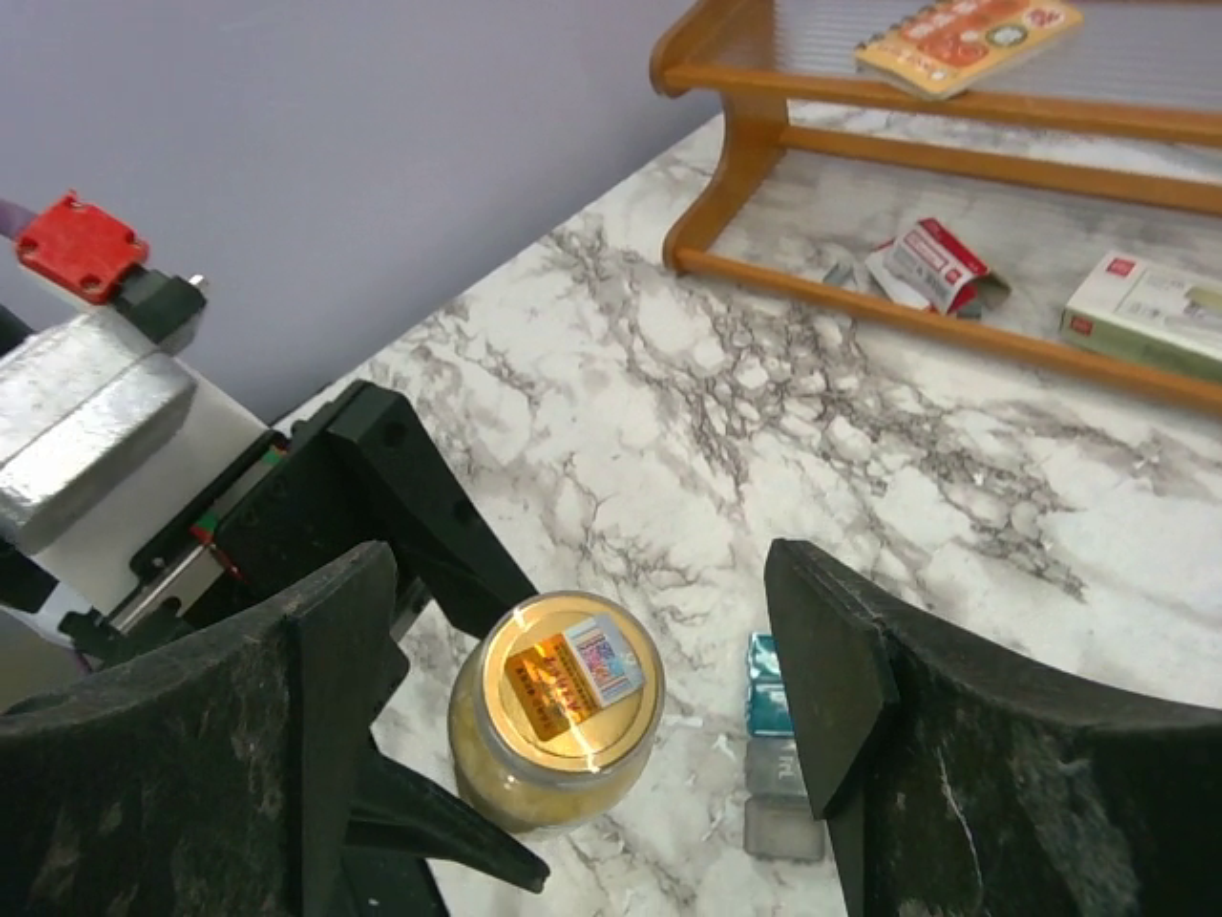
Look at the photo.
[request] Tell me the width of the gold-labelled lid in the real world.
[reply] approx. 3.7 cm
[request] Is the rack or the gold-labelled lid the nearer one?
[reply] the gold-labelled lid
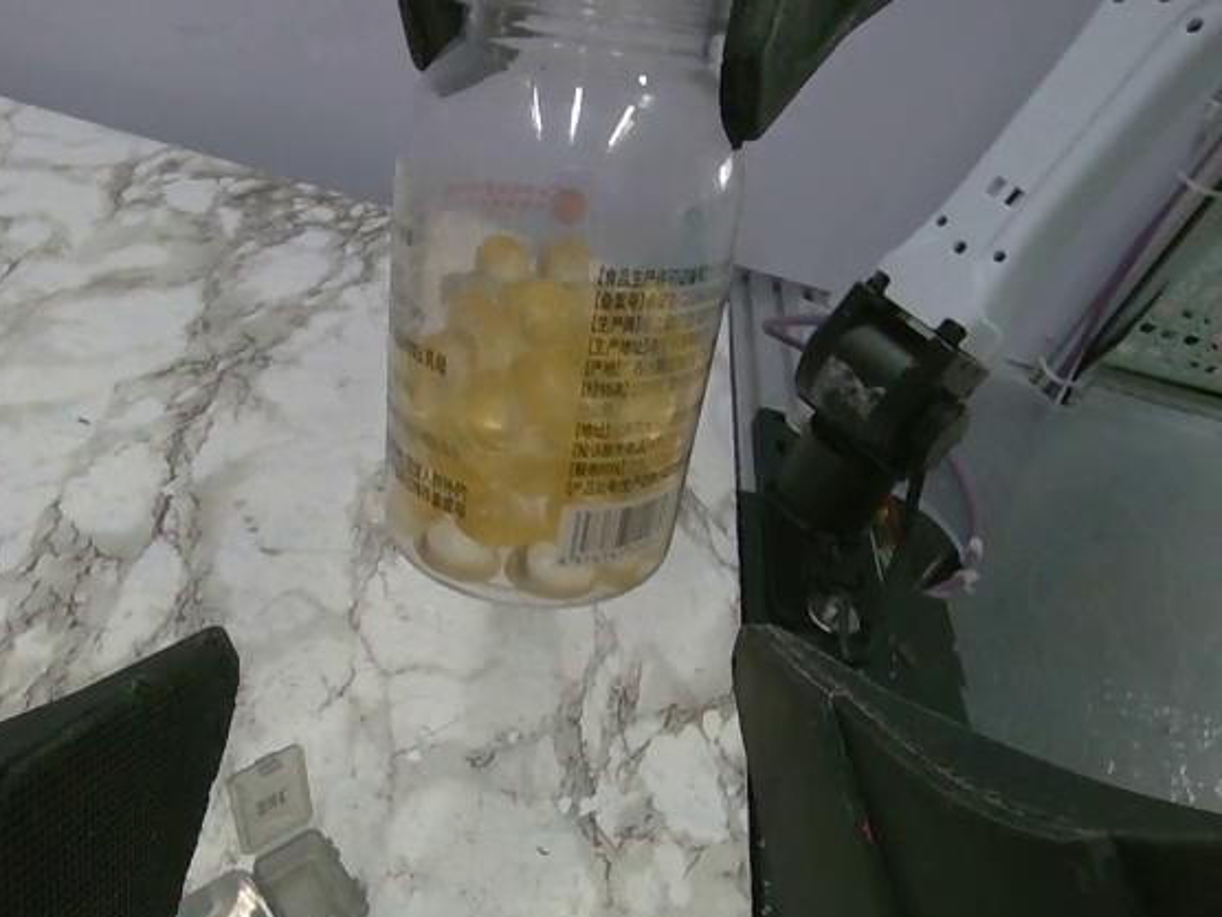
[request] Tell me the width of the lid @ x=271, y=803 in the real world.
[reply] approx. 2.7 cm
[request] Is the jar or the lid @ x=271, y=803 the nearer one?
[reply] the jar
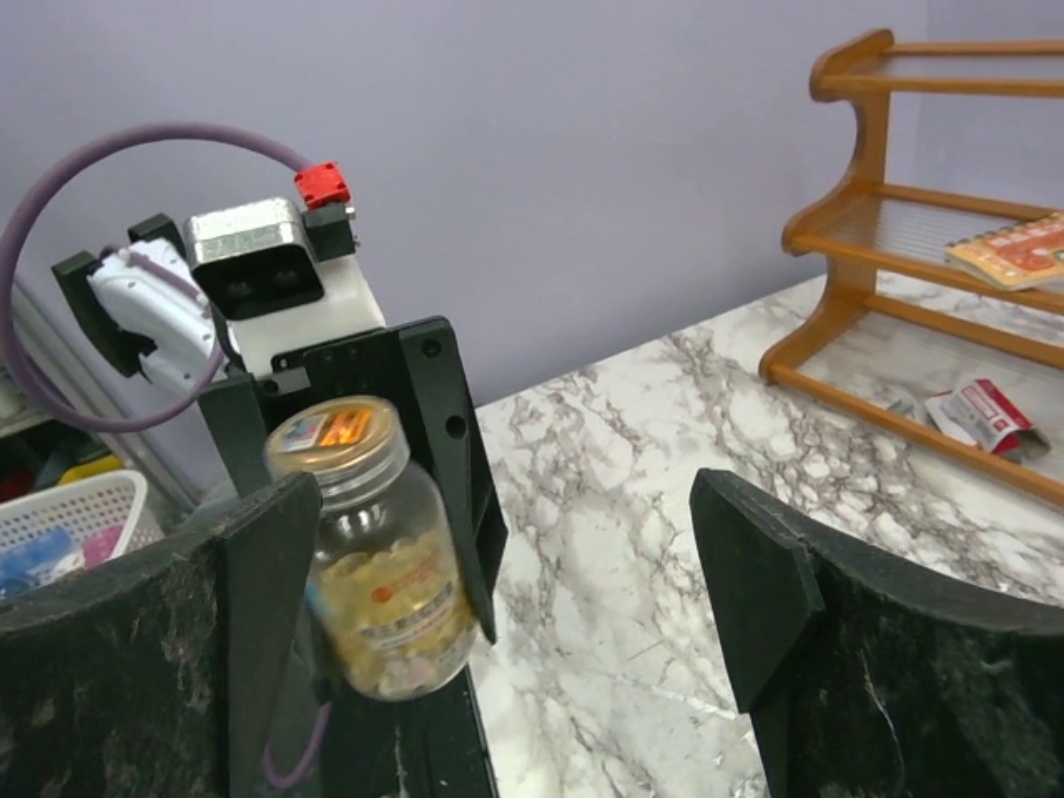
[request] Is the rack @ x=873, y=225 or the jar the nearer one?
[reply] the jar
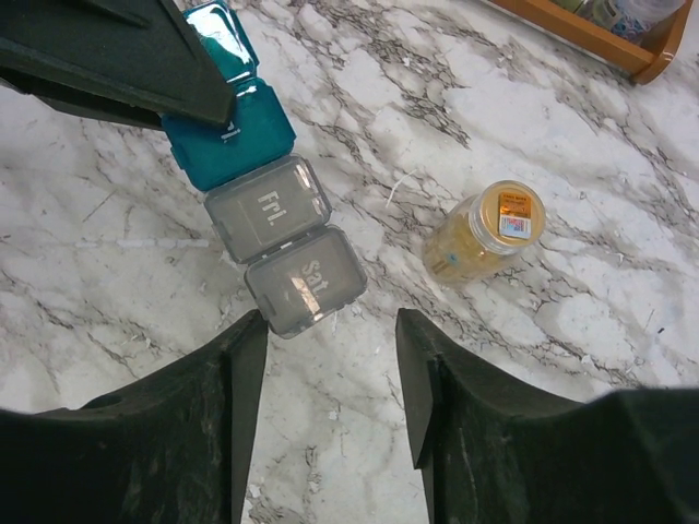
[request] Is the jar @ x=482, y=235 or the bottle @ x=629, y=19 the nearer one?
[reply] the jar
